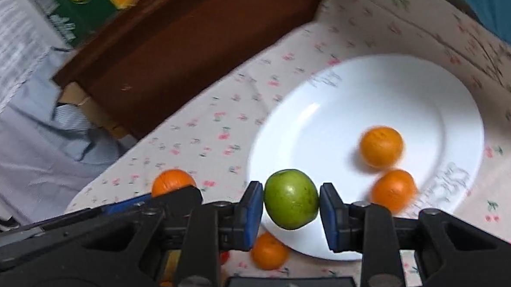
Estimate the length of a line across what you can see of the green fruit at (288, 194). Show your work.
Physical size ≈ 2.7 cm
Endpoints: (277, 172), (304, 225)
Size in pixels = √((304 − 277)² + (225 − 172)²) = 59 px
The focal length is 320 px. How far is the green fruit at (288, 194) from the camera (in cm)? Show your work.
Distance = focal length × physical size ÷ size in pixels = 320 × 2.7 ÷ 59 = 14.6 cm
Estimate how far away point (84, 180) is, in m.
0.621
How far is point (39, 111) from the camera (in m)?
0.540
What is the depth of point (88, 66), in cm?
42.1
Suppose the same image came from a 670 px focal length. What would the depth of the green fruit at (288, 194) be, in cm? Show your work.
Distance = focal length × physical size ÷ size in pixels = 670 × 2.7 ÷ 59 = 30.7 cm
